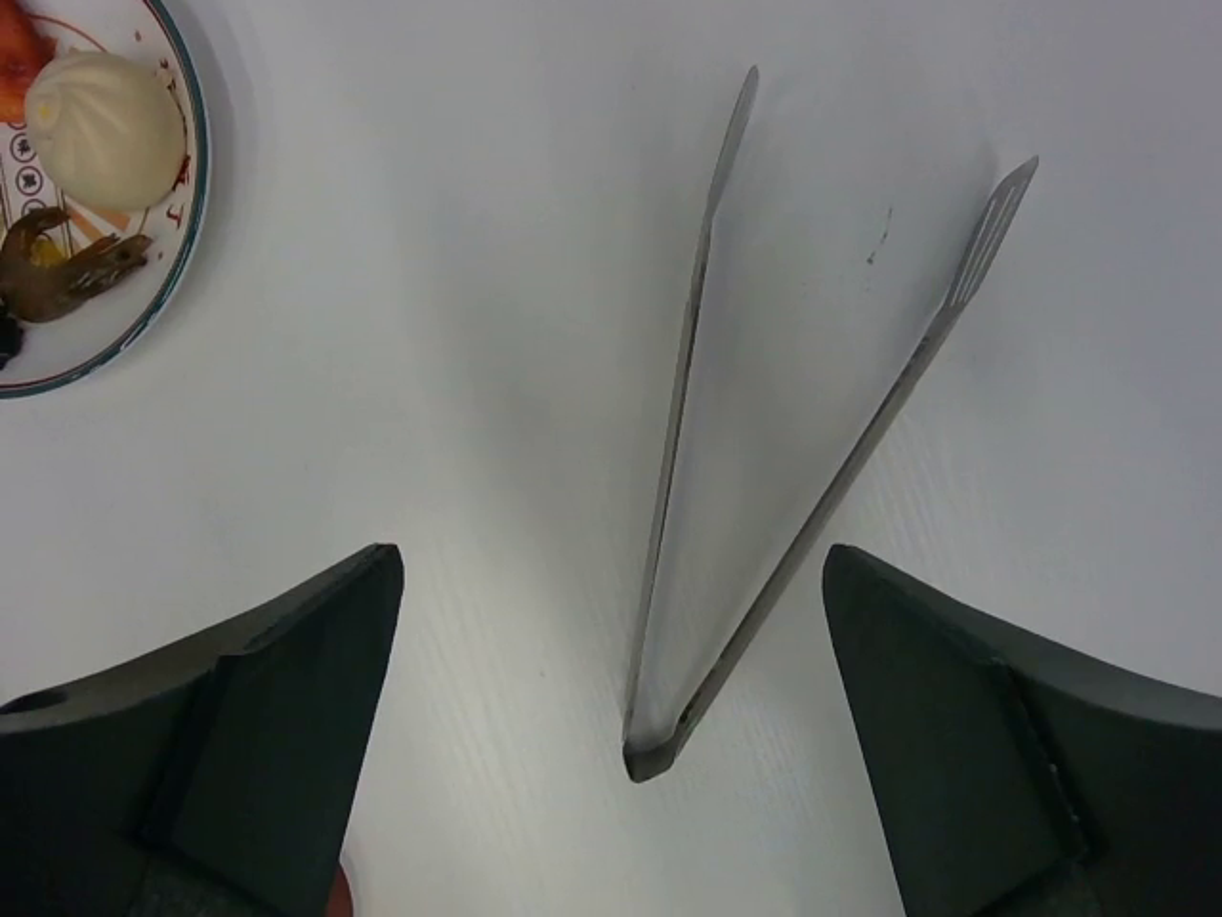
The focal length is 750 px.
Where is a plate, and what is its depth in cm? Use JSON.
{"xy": [62, 352], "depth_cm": 31.6}
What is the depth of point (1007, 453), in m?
0.291
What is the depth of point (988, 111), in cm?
28.3
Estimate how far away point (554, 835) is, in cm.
32.1
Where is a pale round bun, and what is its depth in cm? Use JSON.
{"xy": [104, 123], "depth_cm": 27.7}
